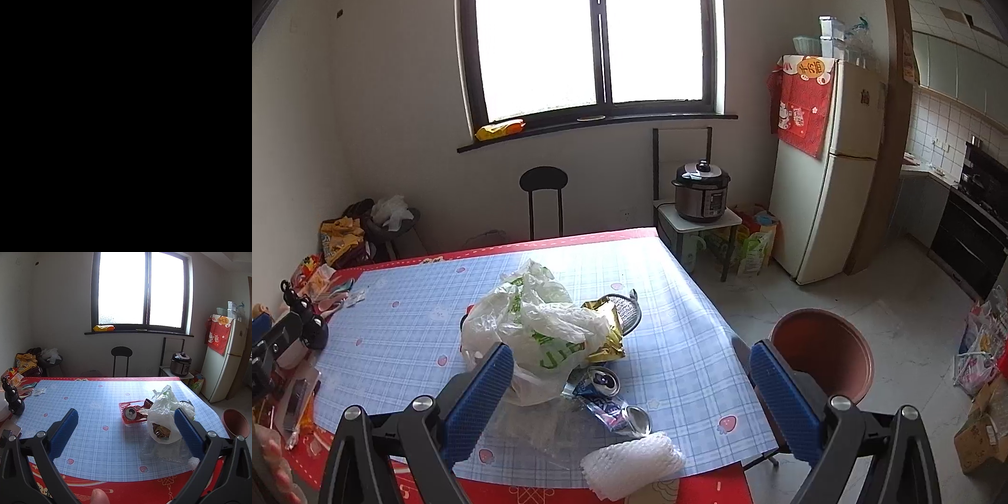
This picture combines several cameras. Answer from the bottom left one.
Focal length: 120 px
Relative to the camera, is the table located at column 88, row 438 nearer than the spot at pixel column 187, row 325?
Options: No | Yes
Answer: Yes
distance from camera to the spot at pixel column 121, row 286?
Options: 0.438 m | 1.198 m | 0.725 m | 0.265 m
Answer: 1.198 m
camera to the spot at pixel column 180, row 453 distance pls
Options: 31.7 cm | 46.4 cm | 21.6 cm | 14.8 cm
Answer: 31.7 cm
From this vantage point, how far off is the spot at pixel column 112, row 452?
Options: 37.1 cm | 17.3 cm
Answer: 37.1 cm
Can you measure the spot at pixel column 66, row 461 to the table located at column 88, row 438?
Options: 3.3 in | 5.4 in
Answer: 5.4 in
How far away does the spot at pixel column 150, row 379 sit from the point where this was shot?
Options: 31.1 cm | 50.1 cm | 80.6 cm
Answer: 80.6 cm
